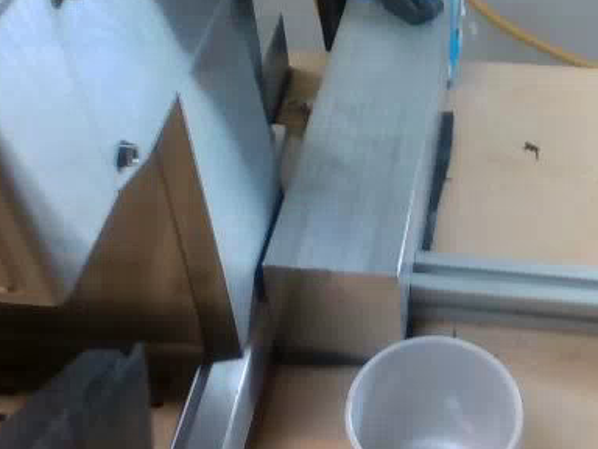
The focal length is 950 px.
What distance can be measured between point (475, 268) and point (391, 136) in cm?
9.6

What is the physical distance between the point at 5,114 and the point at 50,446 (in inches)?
8.15

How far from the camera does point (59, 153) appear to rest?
31.0cm

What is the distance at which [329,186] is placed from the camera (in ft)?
1.820

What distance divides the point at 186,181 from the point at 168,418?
0.406 feet

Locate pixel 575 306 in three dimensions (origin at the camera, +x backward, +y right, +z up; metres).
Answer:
(-0.536, 0.158, -0.047)

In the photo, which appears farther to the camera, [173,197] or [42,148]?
[173,197]

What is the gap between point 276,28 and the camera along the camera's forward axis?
720mm

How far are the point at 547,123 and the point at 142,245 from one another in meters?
0.347

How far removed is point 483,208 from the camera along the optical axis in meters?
0.636

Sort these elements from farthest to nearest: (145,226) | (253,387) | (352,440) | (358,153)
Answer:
(358,153) → (253,387) → (145,226) → (352,440)

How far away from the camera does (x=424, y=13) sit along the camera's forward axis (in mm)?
652

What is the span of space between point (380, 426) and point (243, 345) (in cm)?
8.7

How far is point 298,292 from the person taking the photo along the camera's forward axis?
52.8 cm

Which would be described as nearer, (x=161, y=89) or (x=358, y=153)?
(x=161, y=89)

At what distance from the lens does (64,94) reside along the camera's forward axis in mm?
310

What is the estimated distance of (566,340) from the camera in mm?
551

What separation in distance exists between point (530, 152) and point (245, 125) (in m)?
0.262

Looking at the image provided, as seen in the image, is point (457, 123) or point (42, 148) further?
point (457, 123)

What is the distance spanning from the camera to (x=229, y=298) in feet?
1.585

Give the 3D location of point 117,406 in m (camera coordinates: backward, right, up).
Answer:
(-0.102, -0.019, -0.019)

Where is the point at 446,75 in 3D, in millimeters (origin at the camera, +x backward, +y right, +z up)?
(-676, 106, 107)

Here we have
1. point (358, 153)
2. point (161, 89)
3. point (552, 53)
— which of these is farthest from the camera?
point (552, 53)
